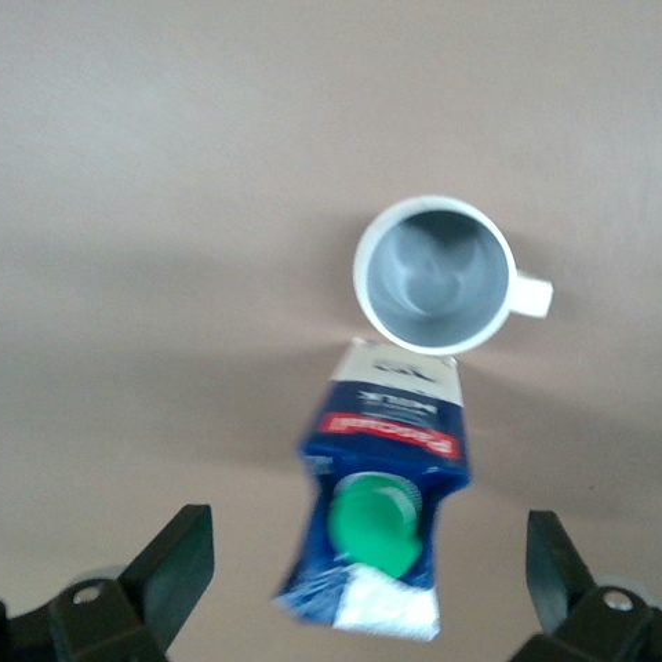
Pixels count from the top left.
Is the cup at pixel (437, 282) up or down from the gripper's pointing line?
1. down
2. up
2
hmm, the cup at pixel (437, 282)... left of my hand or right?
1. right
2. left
1
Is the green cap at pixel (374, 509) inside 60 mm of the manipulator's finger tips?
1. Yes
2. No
1
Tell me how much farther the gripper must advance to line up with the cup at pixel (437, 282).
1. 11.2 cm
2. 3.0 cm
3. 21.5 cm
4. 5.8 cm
3
